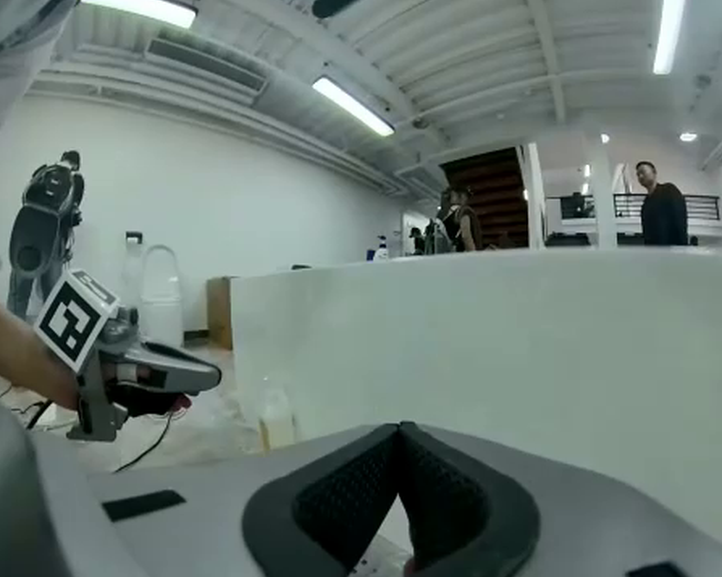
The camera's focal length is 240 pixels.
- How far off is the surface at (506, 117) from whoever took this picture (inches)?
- 99.3 in
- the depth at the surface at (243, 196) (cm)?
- 290.0 cm
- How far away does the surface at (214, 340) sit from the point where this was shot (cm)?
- 237.2 cm
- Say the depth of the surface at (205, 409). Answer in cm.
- 98.8 cm
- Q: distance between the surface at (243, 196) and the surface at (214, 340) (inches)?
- 68.4 in
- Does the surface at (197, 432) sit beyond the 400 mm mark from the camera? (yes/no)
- yes
